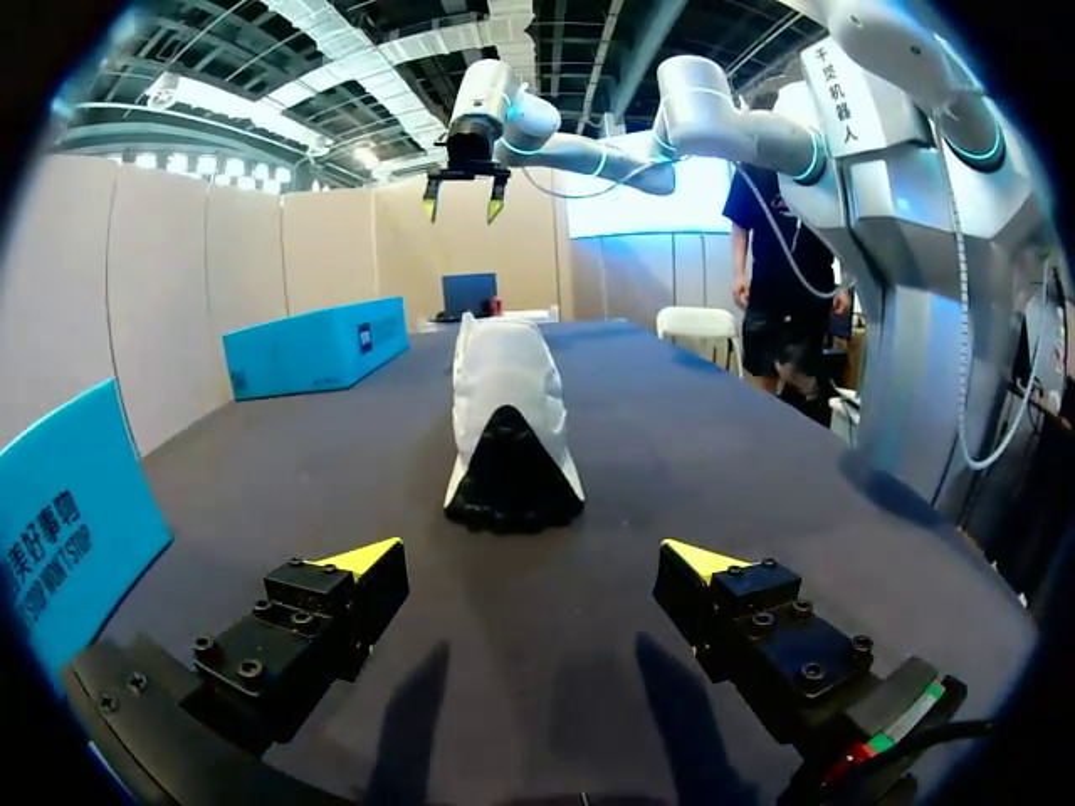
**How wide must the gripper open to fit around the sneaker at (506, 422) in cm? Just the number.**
6.7

